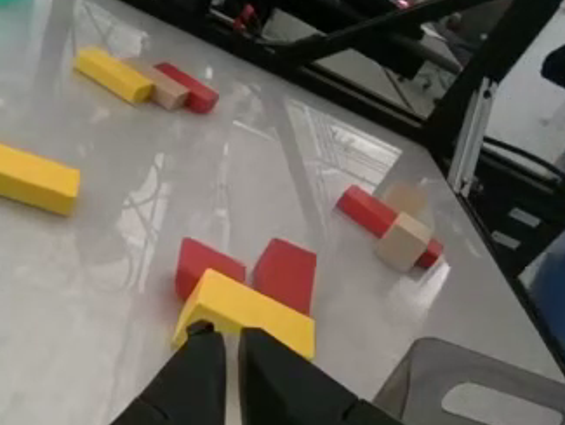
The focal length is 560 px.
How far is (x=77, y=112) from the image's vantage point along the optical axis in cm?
36.7

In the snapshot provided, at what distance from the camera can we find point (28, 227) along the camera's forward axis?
25.7 cm

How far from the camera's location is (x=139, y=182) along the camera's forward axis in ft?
1.108

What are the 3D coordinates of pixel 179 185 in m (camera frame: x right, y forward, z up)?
(-0.067, 0.358, 0.017)

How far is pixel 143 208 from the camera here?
12.55 inches

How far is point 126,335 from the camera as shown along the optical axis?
0.775 ft

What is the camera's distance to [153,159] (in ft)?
1.206

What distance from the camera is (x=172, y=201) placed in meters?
0.340

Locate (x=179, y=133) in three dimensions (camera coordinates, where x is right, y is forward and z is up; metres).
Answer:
(-0.077, 0.413, 0.058)

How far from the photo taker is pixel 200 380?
78 millimetres

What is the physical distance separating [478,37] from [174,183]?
22.59 inches

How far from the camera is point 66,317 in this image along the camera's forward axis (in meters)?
0.226

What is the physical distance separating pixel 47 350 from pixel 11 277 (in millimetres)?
41

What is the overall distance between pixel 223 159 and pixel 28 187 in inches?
6.90

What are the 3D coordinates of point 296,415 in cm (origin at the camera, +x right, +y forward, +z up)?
(0.2, 7.0, -2.5)
